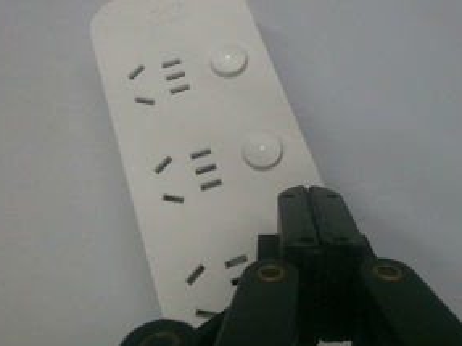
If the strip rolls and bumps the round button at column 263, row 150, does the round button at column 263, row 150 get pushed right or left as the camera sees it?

right

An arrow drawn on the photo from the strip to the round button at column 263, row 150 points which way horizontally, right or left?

right

